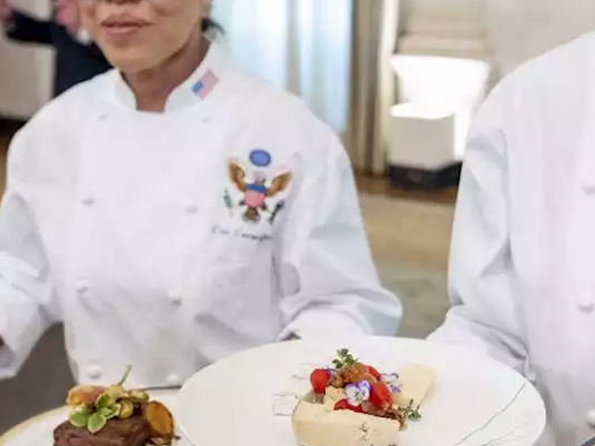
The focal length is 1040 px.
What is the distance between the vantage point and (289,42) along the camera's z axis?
5788 millimetres

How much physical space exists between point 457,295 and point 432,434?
19 cm

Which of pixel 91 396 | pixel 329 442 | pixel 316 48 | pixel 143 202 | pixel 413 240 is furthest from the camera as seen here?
pixel 316 48

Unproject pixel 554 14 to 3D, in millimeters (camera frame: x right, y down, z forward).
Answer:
(1255, -1017, 4977)

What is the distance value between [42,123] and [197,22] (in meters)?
0.28

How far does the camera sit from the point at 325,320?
49.7 inches

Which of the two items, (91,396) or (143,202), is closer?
(91,396)

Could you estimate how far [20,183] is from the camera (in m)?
1.49

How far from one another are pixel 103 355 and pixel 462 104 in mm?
3948

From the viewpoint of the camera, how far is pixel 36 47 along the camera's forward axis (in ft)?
21.2

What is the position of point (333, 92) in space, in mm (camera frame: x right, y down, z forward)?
(201, -723, 5761)

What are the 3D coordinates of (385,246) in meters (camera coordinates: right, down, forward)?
(0.38, 0.10, 4.48)

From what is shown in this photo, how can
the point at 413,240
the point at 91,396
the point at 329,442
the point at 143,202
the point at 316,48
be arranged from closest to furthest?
the point at 329,442, the point at 91,396, the point at 143,202, the point at 413,240, the point at 316,48

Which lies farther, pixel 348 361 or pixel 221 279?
pixel 221 279

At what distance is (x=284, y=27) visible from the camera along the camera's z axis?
5.87 meters

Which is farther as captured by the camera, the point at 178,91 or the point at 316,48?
the point at 316,48

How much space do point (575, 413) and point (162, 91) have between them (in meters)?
0.71

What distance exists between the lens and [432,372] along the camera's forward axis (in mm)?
1010

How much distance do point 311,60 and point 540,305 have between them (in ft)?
16.0

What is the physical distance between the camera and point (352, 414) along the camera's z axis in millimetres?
929

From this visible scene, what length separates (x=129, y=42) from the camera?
1.31m

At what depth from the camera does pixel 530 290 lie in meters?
1.01

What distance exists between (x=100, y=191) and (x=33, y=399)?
1.37ft
